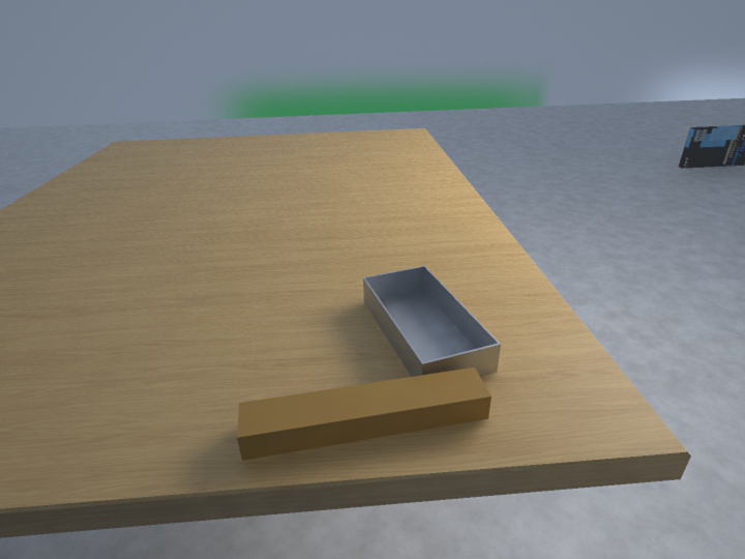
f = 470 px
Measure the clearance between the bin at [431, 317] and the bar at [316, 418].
5 millimeters

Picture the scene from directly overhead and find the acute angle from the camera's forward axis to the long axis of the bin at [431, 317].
19 degrees

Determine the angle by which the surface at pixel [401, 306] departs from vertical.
90 degrees

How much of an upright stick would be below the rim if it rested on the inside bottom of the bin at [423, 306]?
30 millimeters

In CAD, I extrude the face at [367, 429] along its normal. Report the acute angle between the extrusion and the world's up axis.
90 degrees

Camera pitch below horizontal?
30 degrees

